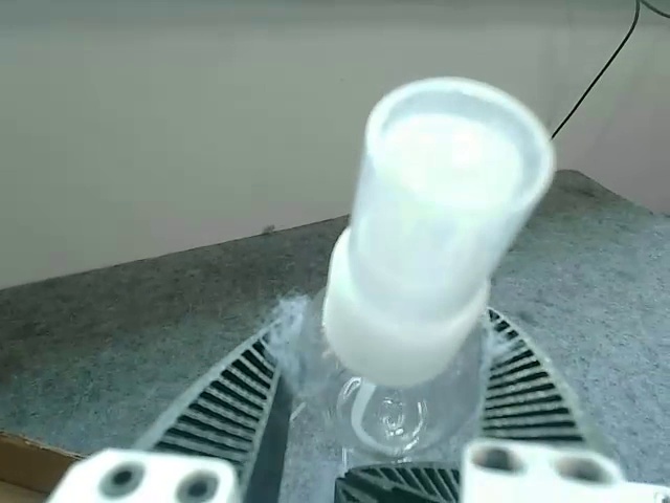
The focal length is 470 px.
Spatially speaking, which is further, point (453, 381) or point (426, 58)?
point (426, 58)

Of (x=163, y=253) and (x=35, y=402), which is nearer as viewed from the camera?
(x=35, y=402)

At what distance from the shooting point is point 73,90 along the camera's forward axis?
14.01 inches

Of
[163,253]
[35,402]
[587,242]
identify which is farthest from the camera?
[587,242]

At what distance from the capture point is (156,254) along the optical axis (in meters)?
0.459

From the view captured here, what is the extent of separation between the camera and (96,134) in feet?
1.245

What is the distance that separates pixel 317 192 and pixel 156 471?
0.453 m

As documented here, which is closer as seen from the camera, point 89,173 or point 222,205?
point 89,173

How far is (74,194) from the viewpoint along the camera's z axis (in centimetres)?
39.5

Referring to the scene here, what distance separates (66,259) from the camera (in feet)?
1.372

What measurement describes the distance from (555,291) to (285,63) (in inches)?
13.01

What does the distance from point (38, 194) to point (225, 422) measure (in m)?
0.368

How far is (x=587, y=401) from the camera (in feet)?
1.126

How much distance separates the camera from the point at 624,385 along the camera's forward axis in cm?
35.9

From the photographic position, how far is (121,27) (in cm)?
35.0

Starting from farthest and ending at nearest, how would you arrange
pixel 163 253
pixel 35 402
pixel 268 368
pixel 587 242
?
pixel 587 242, pixel 163 253, pixel 35 402, pixel 268 368

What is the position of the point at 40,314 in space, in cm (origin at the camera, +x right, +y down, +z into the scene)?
(-24.1, 5.3, 38.9)

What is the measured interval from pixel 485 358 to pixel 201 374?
281mm

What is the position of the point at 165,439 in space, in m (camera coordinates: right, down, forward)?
(-0.031, 0.034, 0.087)

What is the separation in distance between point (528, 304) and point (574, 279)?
76 mm

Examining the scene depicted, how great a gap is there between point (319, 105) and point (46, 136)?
0.236 m

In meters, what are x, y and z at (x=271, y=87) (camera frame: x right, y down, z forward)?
(-0.057, -0.148, 0.431)

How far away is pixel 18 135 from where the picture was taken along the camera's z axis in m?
0.353
